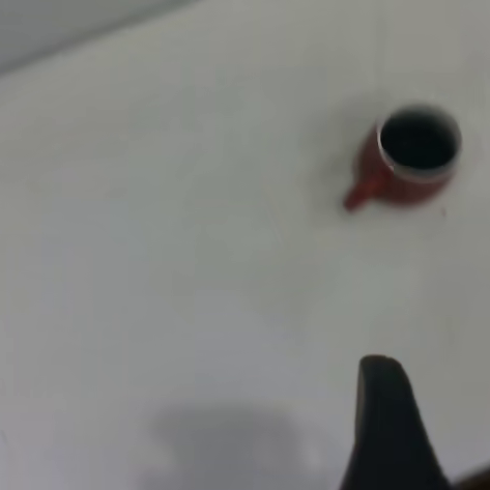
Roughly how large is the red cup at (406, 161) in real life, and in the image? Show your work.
True size ≈ 9.6 cm
Edge pixels: (394, 202), (424, 105)
Size in pixels = √((424 − 394)² + (202 − 105)²) = 102 px
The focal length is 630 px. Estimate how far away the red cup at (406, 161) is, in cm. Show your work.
Depth = focal length × true size / size in pixels = 630 × 9.6 / 102 = 59.3 cm
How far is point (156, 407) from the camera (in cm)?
60.3
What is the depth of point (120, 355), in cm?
61.4
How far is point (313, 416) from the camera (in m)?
0.600
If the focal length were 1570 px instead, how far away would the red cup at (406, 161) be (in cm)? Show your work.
Depth = focal length × true size / size in pixels = 1570 × 9.6 / 102 = 147.8 cm
